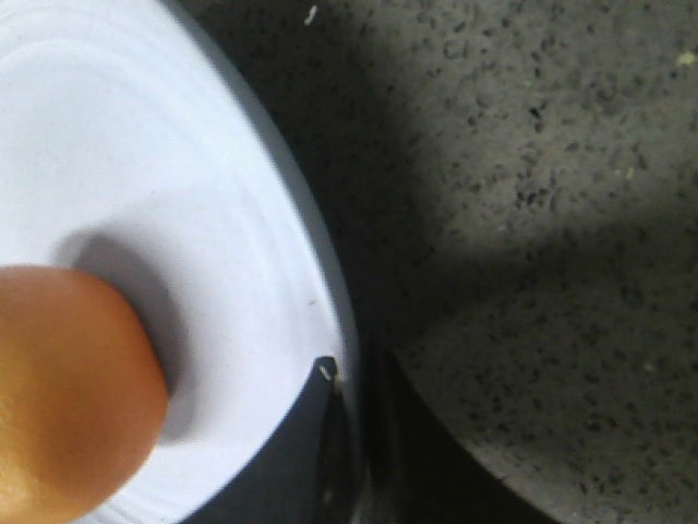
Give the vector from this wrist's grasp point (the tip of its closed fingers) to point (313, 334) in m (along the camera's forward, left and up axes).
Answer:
(0.013, 0.011, 0.011)

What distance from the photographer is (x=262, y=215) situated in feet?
0.42

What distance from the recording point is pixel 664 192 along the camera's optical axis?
0.10 meters

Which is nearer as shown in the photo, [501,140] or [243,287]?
[501,140]

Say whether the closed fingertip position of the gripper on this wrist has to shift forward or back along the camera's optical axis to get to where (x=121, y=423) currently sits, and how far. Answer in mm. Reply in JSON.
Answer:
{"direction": "forward", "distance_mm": 20}

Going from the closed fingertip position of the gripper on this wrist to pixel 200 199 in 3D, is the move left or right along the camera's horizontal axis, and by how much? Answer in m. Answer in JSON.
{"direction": "left", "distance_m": 0.041}

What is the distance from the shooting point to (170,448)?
164 mm

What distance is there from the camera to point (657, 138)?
0.10m

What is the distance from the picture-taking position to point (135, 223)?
15.3cm

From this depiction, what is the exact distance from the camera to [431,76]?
4.80 inches

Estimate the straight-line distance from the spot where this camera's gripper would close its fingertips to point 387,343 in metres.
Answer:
0.02

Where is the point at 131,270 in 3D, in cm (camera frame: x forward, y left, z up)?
(15.9, 6.3, -0.6)

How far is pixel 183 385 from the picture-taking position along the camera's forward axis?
0.16 meters

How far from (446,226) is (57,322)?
0.10 meters

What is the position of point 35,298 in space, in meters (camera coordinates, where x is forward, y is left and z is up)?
(0.136, 0.078, -0.012)

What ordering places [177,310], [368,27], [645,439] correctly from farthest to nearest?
[177,310]
[368,27]
[645,439]

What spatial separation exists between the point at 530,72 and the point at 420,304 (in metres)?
0.06

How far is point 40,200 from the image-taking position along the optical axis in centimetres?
17.2

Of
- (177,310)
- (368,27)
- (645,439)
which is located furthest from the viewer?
(177,310)

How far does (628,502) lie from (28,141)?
18.6 cm

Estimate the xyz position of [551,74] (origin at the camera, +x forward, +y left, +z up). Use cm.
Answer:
(10.8, -4.1, 3.5)

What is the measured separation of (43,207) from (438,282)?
0.13m

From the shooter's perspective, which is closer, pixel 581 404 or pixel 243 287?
pixel 581 404

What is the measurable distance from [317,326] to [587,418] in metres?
0.06

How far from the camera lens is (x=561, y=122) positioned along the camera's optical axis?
0.11 metres

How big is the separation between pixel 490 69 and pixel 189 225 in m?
0.08
